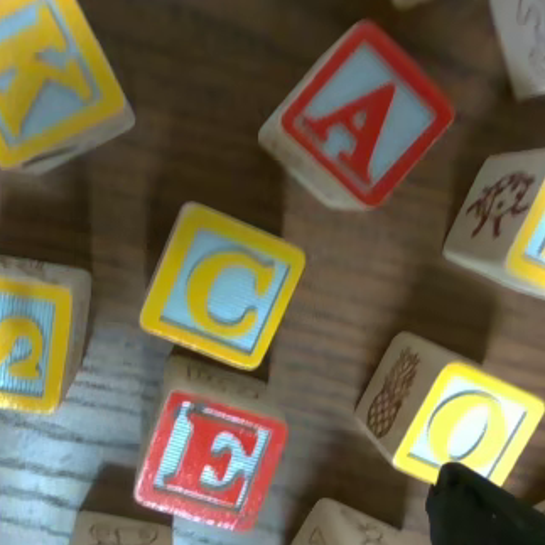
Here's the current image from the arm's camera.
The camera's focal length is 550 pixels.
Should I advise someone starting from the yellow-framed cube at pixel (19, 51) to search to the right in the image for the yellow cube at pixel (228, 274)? yes
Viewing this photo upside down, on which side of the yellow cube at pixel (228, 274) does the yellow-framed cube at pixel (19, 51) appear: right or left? right
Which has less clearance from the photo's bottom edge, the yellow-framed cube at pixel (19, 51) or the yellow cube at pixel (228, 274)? the yellow cube
